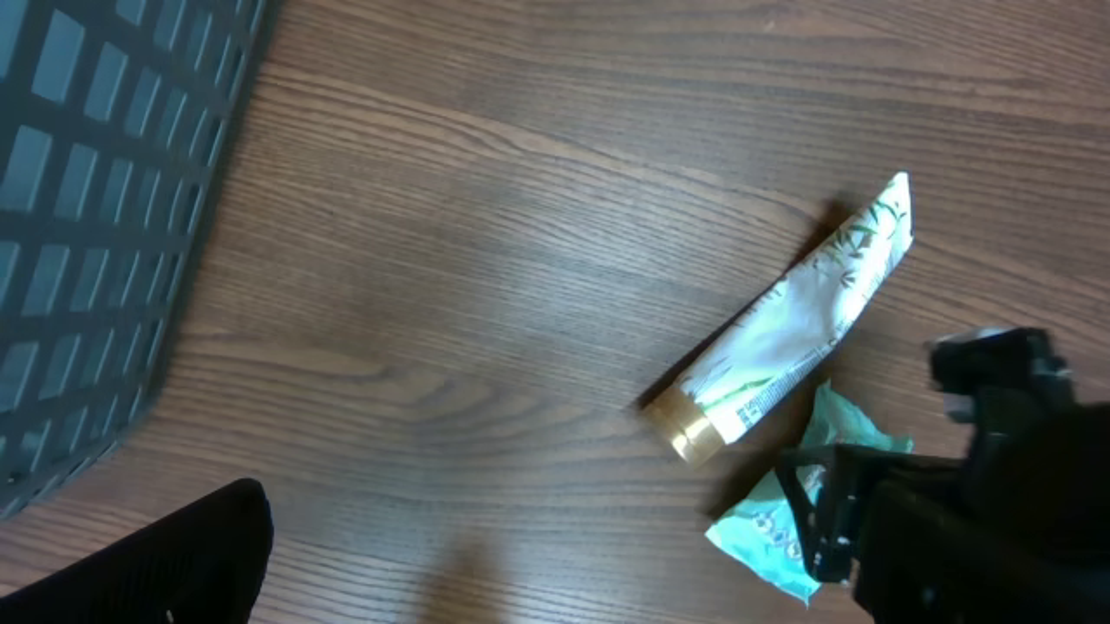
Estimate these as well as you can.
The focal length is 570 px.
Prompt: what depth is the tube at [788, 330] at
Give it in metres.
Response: 0.34 metres

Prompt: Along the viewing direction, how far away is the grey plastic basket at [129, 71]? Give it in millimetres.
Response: 214 millimetres

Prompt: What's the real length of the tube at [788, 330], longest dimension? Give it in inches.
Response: 8 inches

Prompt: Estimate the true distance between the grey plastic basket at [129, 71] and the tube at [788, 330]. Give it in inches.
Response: 13 inches

